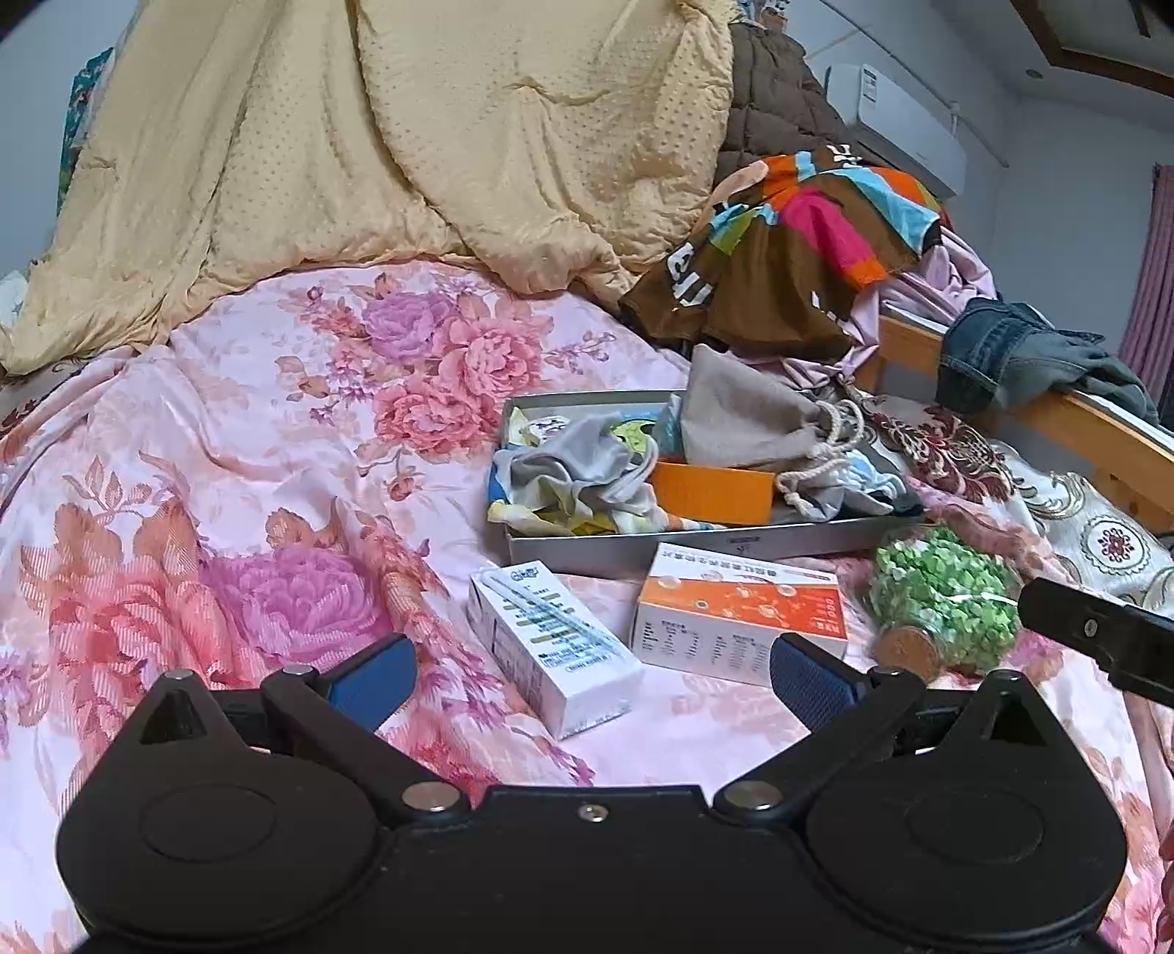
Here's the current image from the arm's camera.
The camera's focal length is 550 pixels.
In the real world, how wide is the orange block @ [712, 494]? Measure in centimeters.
It measures about 3.9 centimeters.

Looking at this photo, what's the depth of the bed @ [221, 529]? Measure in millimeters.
315 millimeters.

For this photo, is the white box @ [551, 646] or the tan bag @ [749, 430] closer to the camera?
The white box is in front.

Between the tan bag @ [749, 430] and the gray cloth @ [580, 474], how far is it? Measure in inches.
They're about 5.4 inches apart.

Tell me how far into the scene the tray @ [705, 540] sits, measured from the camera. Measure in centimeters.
38.2 centimeters or so.

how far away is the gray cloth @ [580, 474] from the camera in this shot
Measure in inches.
Close to 16.0 inches.

